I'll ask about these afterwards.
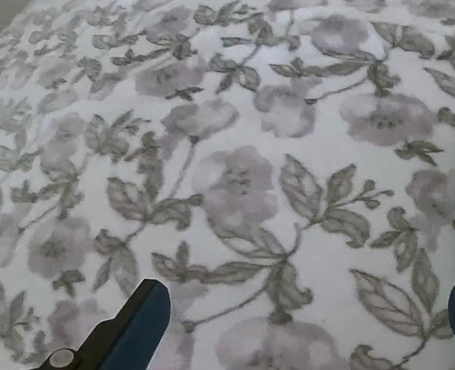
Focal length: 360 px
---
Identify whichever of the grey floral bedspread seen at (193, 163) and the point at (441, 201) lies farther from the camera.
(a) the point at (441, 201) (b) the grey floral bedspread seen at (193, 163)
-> (b)
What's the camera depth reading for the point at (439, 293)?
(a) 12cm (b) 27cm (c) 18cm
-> (c)
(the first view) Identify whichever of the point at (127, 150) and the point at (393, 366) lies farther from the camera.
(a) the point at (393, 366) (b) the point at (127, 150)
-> (b)
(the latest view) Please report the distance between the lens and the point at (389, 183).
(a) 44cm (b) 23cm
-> (b)
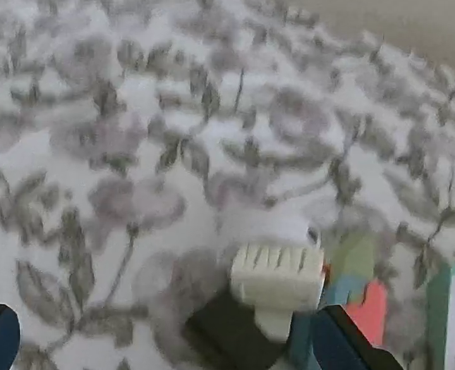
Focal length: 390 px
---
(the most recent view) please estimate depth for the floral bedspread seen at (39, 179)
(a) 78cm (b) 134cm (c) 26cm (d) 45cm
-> (c)
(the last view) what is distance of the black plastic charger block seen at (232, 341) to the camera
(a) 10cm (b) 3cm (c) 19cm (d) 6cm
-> (c)
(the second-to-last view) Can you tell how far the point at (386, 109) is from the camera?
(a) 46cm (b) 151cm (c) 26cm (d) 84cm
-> (c)
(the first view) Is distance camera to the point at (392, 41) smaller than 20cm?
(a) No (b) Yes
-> (a)
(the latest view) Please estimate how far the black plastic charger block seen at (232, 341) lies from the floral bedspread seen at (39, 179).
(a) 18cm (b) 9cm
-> (a)
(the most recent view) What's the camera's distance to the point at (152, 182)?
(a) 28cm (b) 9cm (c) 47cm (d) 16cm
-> (a)
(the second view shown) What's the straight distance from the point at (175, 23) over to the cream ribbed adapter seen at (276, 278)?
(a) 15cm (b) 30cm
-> (b)
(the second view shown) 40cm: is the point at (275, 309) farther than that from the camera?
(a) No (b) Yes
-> (a)
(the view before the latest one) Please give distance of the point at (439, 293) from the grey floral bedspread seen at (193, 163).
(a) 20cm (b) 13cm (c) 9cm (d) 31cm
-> (a)
